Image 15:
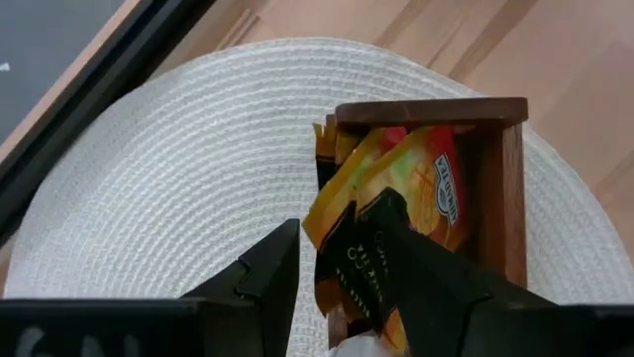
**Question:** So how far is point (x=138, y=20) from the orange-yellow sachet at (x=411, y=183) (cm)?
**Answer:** 18.2

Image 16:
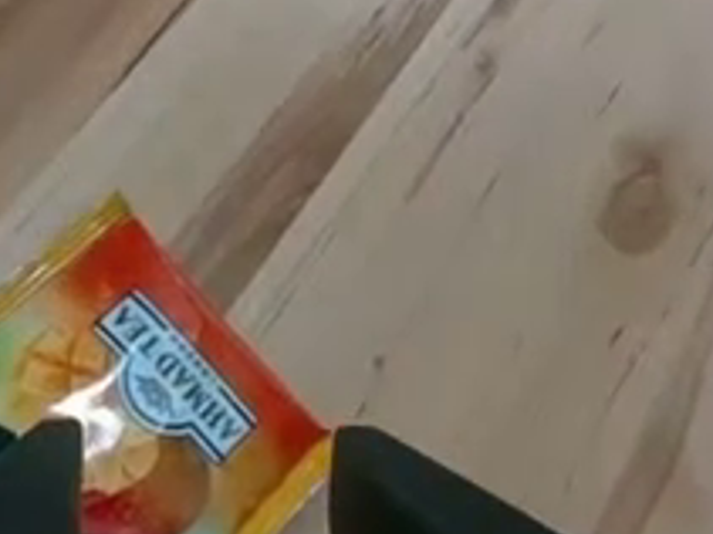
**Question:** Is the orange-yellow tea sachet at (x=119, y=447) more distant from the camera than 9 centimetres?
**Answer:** Yes.

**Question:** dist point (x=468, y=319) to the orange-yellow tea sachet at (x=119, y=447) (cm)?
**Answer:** 8.5

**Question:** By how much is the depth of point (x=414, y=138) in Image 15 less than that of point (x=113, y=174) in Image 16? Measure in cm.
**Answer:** 8.4

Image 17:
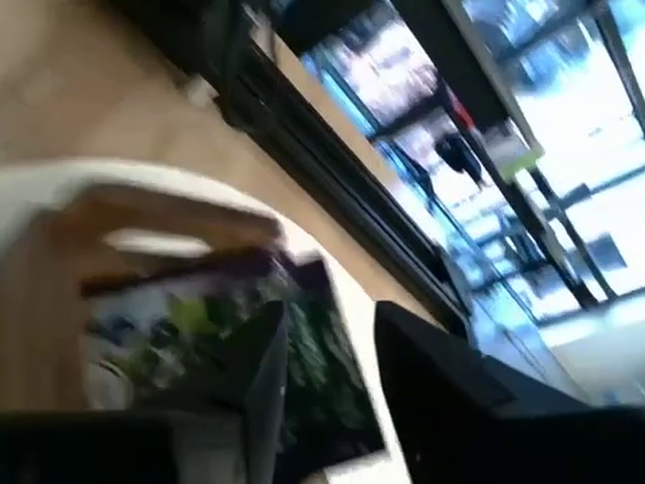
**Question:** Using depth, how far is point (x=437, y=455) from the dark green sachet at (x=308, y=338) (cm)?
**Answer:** 6.1

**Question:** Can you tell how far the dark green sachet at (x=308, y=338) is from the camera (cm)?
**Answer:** 12.8

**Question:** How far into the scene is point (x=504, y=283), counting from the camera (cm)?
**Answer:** 309.6

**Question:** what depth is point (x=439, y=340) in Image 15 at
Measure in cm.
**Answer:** 7.1

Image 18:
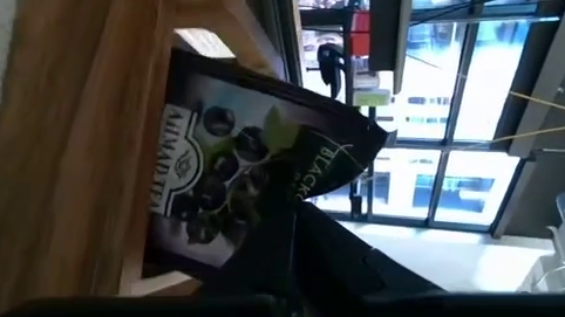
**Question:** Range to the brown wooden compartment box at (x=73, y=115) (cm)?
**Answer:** 10.1

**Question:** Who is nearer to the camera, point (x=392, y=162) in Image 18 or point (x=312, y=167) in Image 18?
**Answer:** point (x=312, y=167) in Image 18

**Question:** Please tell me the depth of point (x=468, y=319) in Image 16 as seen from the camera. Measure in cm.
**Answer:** 24.0

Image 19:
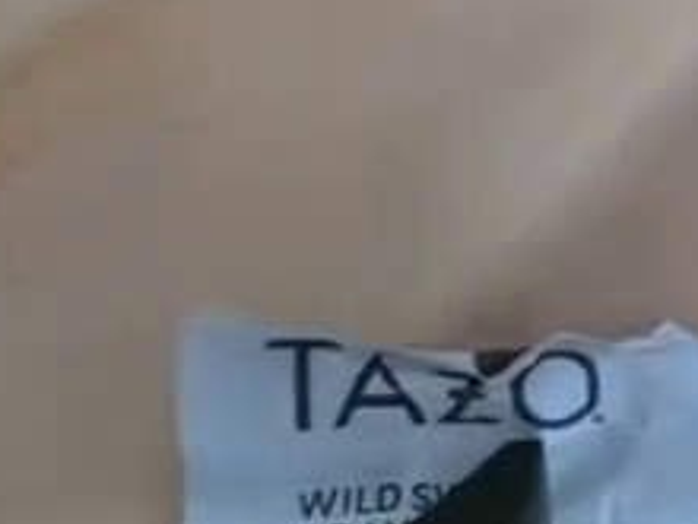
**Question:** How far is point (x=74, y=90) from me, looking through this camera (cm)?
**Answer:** 11.7

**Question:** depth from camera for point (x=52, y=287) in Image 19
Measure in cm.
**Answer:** 11.4

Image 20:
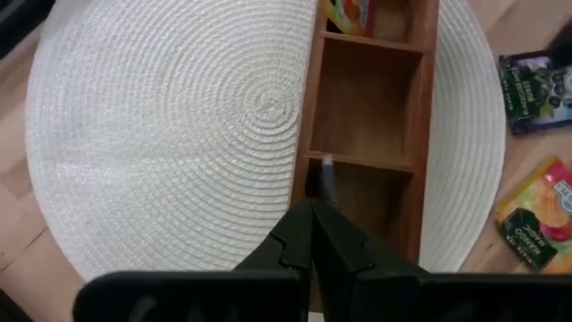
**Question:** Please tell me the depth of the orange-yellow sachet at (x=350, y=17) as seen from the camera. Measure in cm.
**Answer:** 19.8

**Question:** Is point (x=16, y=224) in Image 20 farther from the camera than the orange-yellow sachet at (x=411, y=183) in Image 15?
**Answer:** Yes.

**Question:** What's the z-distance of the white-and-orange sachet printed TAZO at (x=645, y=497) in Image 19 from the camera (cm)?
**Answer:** 10.3

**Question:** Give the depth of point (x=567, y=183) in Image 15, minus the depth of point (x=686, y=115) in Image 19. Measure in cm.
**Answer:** 6.0

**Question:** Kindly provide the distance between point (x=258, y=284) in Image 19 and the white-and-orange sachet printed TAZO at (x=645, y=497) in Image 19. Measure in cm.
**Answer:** 4.6

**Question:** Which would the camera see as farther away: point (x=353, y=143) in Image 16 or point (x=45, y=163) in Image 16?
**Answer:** point (x=353, y=143) in Image 16

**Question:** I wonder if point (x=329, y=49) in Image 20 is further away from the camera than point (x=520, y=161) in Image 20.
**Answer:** No.

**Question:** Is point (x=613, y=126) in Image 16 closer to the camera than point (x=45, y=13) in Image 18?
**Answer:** No.

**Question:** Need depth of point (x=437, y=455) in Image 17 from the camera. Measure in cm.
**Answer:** 7.2

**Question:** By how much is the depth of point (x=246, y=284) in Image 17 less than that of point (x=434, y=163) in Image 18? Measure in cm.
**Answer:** 410.3

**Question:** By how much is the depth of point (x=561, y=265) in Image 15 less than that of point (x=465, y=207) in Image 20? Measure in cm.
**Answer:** 4.8

